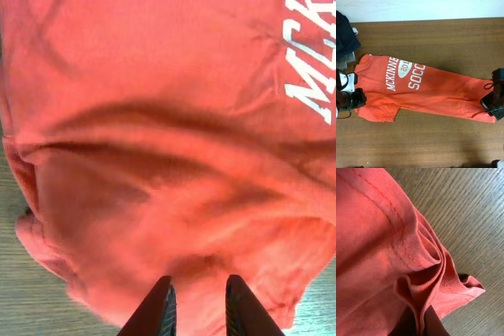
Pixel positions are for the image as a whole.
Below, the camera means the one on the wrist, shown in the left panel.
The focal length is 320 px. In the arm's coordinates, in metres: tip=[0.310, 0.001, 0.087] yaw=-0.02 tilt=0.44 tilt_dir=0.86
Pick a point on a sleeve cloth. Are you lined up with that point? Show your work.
Sleeve cloth: at (182, 148)
Where the gripper would land: (157, 225)
Error right in the image: about 0.016 m
Error up in the image: about 0.040 m
Image right, in the arm's axes = (cos(yaw), sin(yaw)) = (cos(-0.02), sin(-0.02)) = (1.000, -0.020)
Image up, in the arm's axes = (-sin(yaw), cos(yaw)) = (0.020, 1.000)
Move = error right * image right + error up * image up = 0.016 * (1.000, -0.020) + 0.040 * (0.020, 1.000) = (0.017, 0.040) m
New position = tip + move = (0.310, 0.001) + (0.017, 0.040) = (0.327, 0.041) m
Length of the move = sqrt(0.017^2 + 0.040^2) = 0.043 m
Lined up (within 0.02 m)? 0.043 >= 0.02, so no
